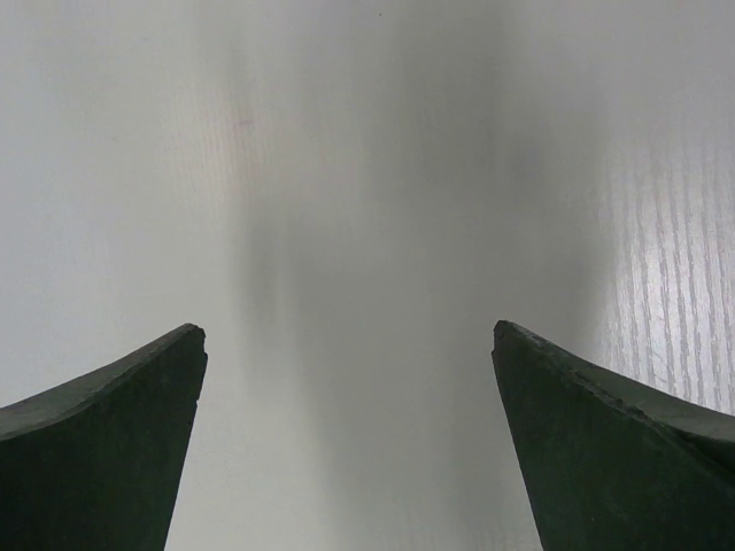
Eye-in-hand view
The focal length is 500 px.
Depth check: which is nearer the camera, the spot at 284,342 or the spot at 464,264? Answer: the spot at 464,264
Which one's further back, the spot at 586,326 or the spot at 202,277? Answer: the spot at 202,277
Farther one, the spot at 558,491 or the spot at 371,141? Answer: the spot at 371,141
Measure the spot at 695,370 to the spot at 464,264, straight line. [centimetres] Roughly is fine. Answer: 9 centimeters
